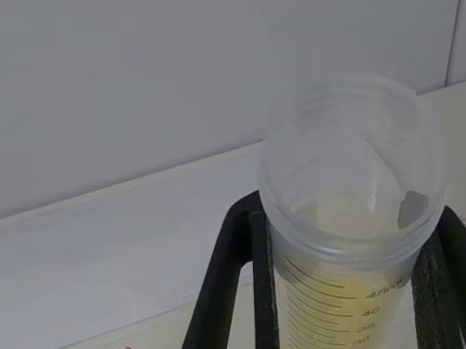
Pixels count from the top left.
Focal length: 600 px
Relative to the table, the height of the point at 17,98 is 0.076 metres.
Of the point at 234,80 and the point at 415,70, the point at 234,80 is higher.
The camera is 0.263 metres above the table.
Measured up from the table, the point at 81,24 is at 0.109 metres.
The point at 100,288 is 0.000 metres above the table.
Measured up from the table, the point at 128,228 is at 0.000 metres.
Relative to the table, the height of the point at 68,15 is 0.116 metres.
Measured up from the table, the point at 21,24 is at 0.116 metres.
